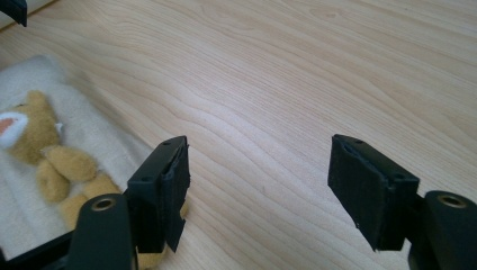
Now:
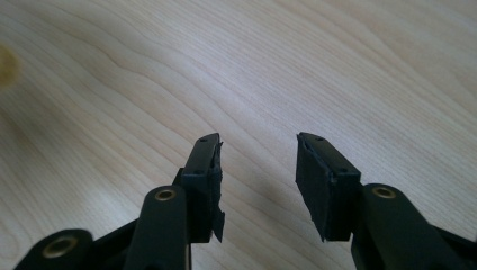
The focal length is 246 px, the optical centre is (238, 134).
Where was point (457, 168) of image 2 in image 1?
[460, 191]
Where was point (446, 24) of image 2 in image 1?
[433, 78]
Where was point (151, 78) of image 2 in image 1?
[204, 125]
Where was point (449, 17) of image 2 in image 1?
[435, 73]
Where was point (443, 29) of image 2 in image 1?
[432, 82]
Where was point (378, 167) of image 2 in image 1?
hidden
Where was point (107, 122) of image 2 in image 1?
hidden
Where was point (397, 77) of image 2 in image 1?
[400, 119]
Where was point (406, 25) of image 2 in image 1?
[402, 79]
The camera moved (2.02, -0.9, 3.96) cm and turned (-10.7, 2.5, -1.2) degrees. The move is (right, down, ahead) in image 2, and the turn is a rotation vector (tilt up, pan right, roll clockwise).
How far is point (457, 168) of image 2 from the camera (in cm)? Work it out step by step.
Match in image 1: (460, 191)
Lens distortion: small
With the camera's turn undone = (460, 191) rotated by (10.7, -2.5, 1.2) degrees = (435, 147)
Shift in x = 435 − 457 = -22 px
Pixels from centre = 435 − 238 = 197 px
Depth = (focal length × move right − pixels from centre × move ahead) / shift = (246 × 2.02 − 197 × 3.96) / (-22) = (496.92 − 780.12) / (-22) = -283.2 / (-22) = 12.9 cm
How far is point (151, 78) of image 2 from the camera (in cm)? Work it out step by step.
Match in image 1: (204, 125)
Lens distortion: small
With the camera's turn undone = (204, 125) rotated by (10.7, -2.5, 1.2) degrees = (193, 77)
Shift in x = 193 − 151 = 42 px
Pixels from centre = 193 − 238 = -45 px
Depth = (focal length × move right − pixels from centre × move ahead) / shift = (246 × 2.02 − (-45) × 3.96) / 42 = (496.92 − (-178.2)) / 42 = 675.12 / 42 = 16.1 cm
